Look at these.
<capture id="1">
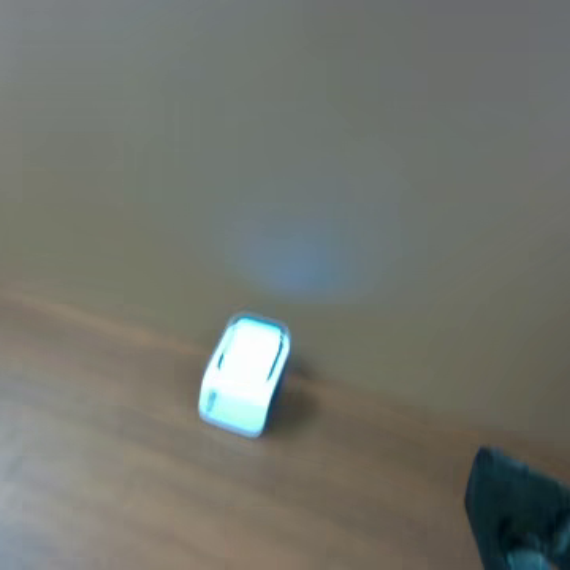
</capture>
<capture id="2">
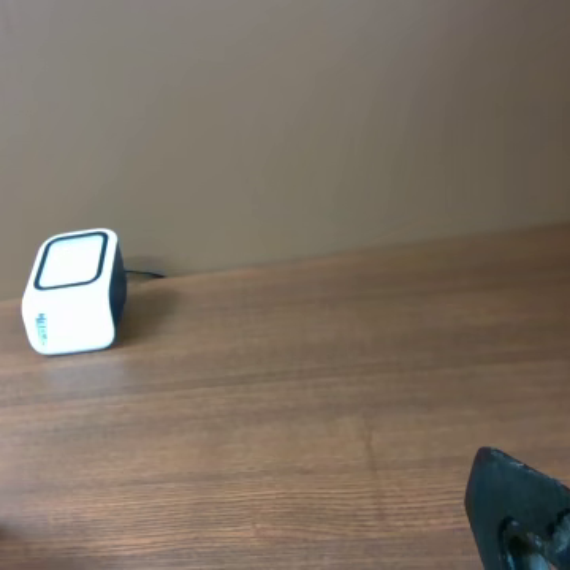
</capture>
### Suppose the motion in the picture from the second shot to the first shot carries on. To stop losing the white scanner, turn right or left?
Right

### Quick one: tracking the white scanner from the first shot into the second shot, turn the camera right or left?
Left

